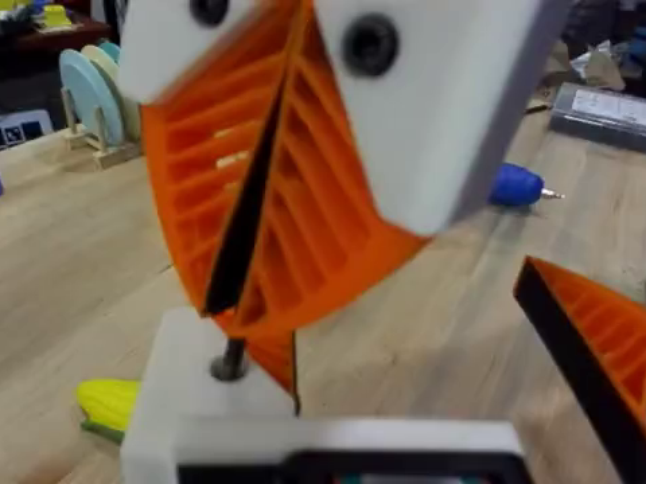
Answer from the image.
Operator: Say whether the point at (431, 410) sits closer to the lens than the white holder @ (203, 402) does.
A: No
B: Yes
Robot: A
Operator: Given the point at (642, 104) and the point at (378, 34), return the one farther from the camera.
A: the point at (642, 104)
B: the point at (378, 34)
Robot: A
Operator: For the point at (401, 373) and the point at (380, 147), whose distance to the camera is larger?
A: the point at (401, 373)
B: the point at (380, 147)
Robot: A
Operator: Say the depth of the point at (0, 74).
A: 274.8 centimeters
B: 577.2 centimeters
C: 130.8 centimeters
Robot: C
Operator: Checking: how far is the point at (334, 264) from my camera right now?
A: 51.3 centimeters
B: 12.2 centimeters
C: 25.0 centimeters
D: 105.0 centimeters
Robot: B
